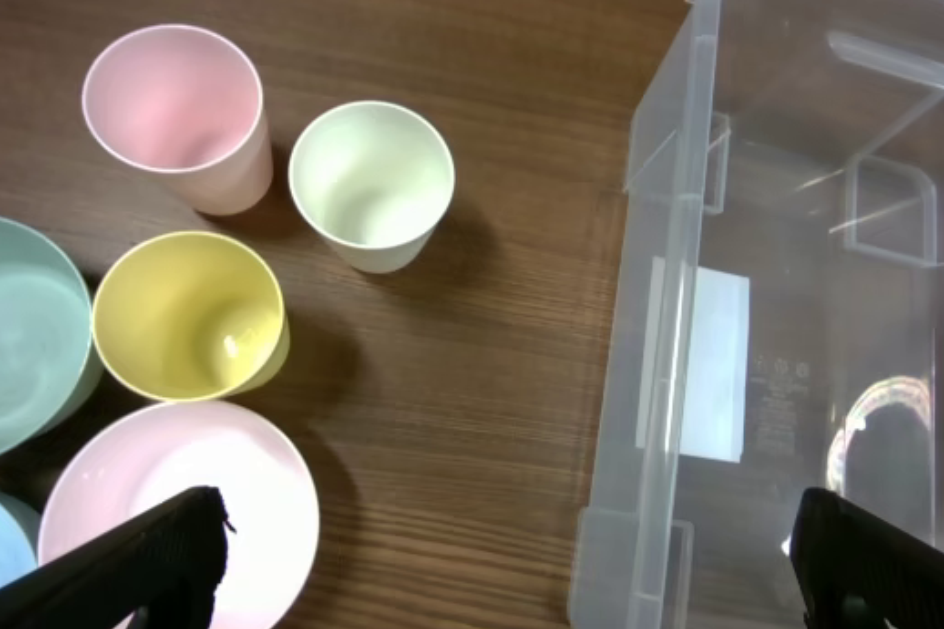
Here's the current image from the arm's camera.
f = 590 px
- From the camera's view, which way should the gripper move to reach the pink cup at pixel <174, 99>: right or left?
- Left
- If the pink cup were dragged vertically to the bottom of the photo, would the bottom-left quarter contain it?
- Yes
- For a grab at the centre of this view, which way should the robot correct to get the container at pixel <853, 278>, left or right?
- Right
